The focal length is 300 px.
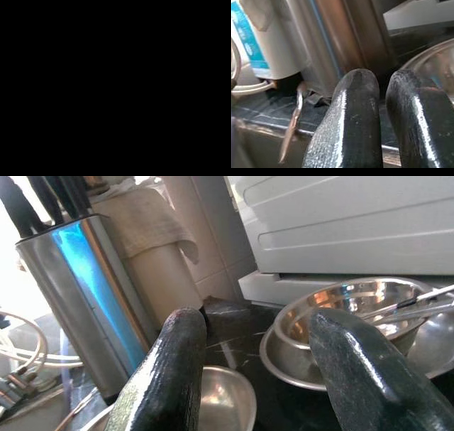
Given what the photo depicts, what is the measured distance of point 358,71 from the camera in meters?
0.092

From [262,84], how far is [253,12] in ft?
0.385

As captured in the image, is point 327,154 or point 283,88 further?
point 283,88

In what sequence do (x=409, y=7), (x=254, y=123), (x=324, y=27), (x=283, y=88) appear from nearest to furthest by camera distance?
(x=324, y=27) < (x=254, y=123) < (x=283, y=88) < (x=409, y=7)

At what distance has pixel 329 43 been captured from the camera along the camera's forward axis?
335 millimetres

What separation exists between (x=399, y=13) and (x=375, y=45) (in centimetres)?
31.4

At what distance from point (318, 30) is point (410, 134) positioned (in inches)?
10.73

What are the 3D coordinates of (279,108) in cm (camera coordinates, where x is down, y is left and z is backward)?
(3.3, 8.5, -41.0)

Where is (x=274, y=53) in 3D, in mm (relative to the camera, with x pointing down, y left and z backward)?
(-43, 95, -415)

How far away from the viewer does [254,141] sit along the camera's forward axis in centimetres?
40.7

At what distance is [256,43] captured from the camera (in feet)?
1.393

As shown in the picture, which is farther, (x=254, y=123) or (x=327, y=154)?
(x=254, y=123)

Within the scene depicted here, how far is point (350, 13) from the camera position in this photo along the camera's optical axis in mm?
336

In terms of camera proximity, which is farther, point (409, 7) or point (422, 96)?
point (409, 7)

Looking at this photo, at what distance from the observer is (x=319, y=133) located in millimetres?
70

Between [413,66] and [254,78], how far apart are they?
291 millimetres

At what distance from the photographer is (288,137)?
32.7cm

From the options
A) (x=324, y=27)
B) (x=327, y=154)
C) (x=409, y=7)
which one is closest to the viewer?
(x=327, y=154)

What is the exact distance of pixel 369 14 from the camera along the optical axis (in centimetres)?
35.2

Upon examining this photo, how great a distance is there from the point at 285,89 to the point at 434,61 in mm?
257

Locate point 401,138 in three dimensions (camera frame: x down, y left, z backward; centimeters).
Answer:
(1.5, -1.6, -8.0)

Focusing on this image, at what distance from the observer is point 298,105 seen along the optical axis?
1.261 feet
